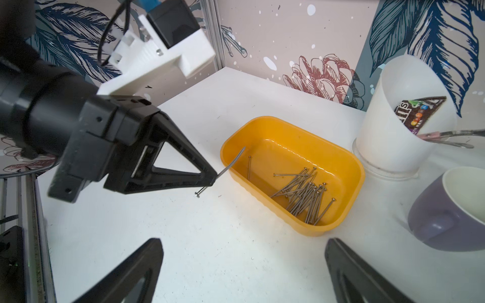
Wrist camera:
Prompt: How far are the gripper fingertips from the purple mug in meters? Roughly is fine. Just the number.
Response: 0.28

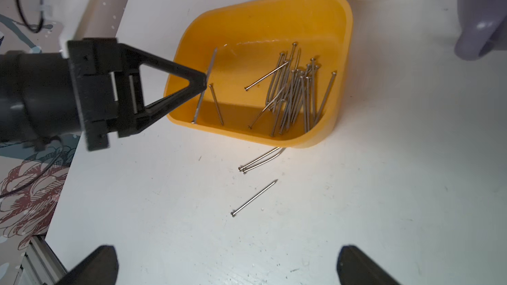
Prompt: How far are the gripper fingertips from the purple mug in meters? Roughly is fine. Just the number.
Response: 0.20

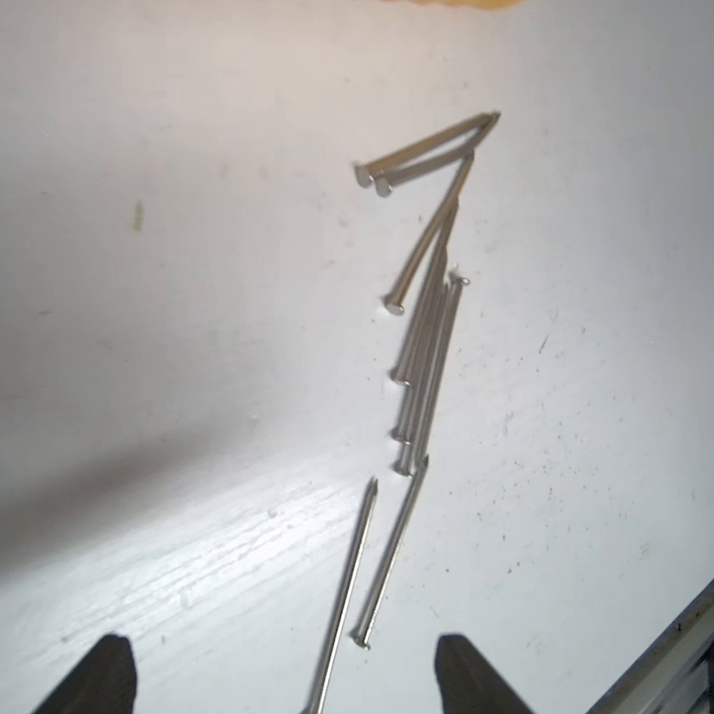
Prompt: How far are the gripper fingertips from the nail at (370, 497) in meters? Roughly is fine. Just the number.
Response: 0.09

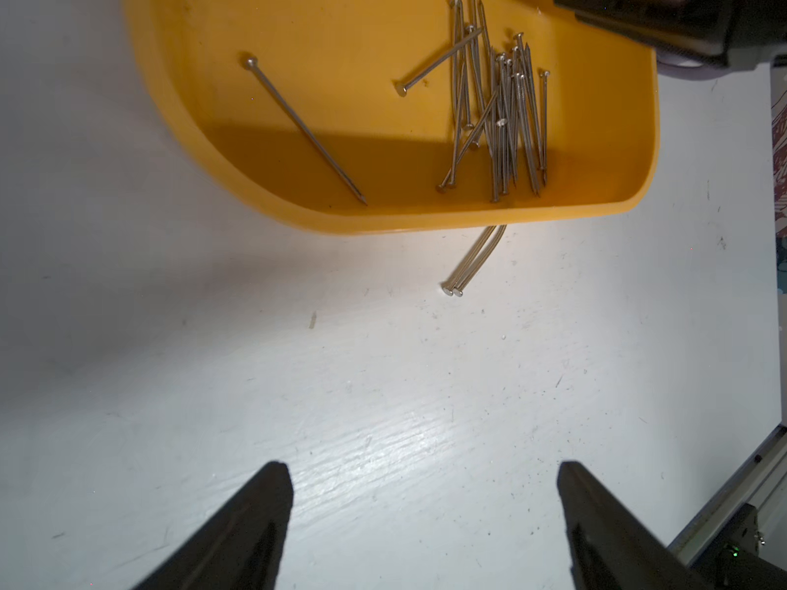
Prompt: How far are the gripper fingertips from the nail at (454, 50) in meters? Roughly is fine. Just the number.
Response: 0.21

